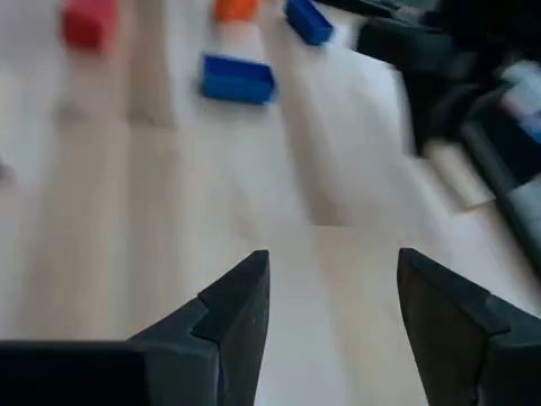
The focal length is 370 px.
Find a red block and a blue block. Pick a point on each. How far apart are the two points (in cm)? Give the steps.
Red block: at (89, 16), depth ≈ 28.1 cm
Blue block: at (239, 80), depth ≈ 31.5 cm
Gap across the image ≈ 11.8 cm
Depth gap = 31.5 - 28.1 = 3.4 cm
Distance = sqrt(gap across the image^2 + depth gap^2) = sqrt(11.8^2 + 3.4^2) = 12.3 cm
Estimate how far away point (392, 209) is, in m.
0.330
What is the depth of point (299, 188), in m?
0.301
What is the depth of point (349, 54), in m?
0.475
